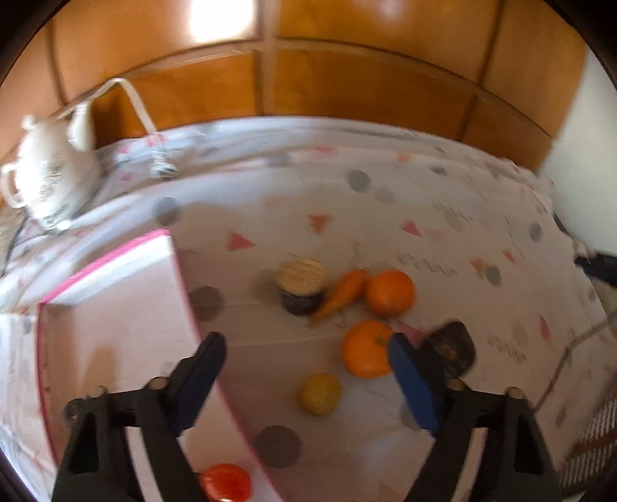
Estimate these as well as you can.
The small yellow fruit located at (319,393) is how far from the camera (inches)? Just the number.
5.1
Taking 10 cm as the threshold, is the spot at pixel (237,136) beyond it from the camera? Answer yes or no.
Yes.
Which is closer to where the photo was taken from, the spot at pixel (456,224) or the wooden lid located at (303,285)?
wooden lid located at (303,285)
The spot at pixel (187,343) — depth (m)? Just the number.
0.153
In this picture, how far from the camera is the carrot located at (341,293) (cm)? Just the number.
18.0
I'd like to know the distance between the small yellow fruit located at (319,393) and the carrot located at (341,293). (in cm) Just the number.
7.8
